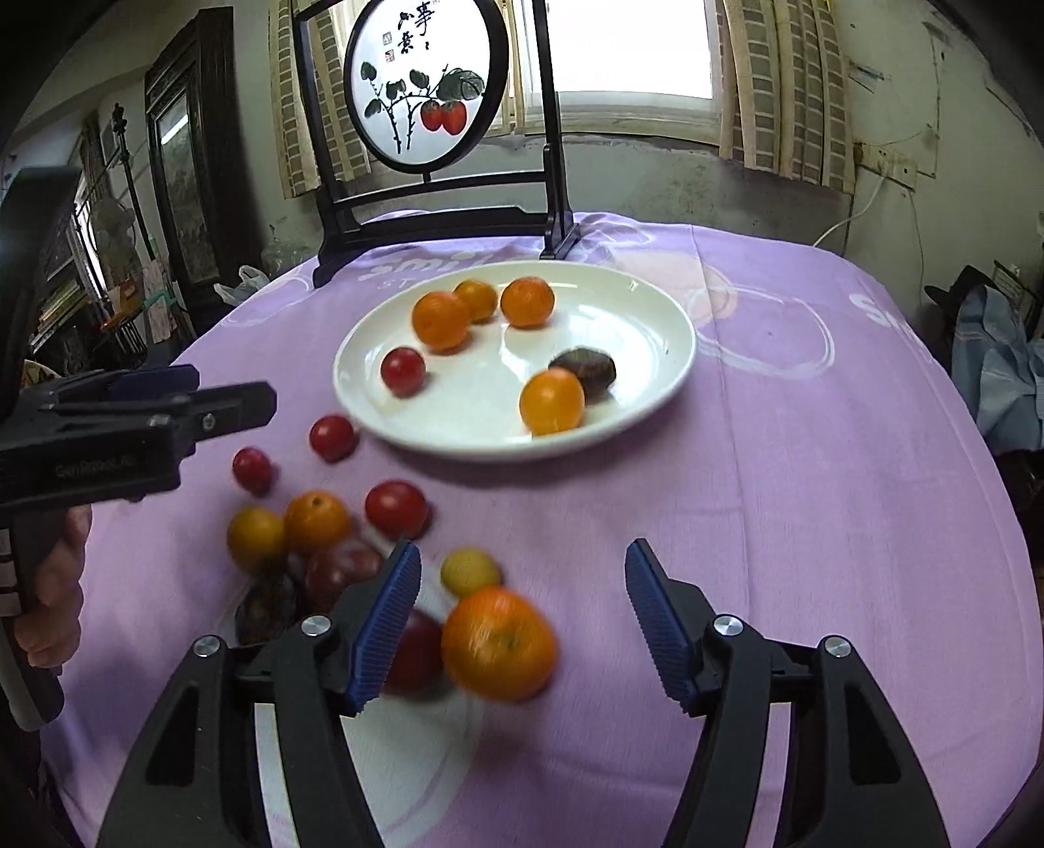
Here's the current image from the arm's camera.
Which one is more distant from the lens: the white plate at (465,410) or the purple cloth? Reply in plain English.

The white plate.

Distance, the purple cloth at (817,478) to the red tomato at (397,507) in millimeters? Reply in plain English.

I get 229 millimeters.

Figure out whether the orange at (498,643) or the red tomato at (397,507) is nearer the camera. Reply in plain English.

The orange, by the look of it.

